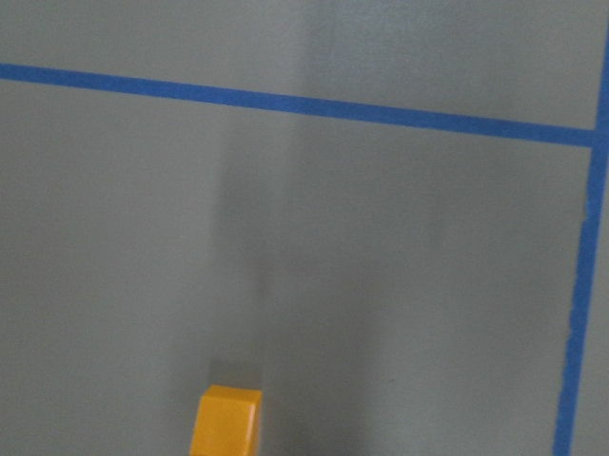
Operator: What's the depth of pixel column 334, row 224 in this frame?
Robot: About 0.259 meters.
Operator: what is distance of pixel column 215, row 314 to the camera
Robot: About 0.264 meters.
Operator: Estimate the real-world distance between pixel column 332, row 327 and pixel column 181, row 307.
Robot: About 0.092 meters.
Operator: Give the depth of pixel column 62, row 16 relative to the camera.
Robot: About 0.273 meters.
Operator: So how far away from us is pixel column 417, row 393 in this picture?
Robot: About 0.254 meters.
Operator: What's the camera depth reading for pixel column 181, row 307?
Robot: About 0.266 meters.
